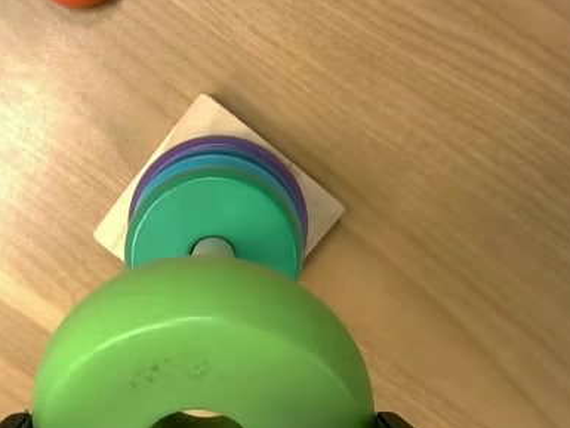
<question>From where this photo was taken, how far away is the spot at pixel <30, 31>? Reply in plain English.</question>
<answer>Approximately 260 mm.</answer>
<question>what is distance of the spot at pixel <21, 296> to the camera
Reply in plain English.</question>
<answer>274 mm, roughly.</answer>
<question>how far away is the spot at pixel <501, 199> from the camera in this shot
Reply in plain English.</question>
<answer>Maybe 296 mm.</answer>
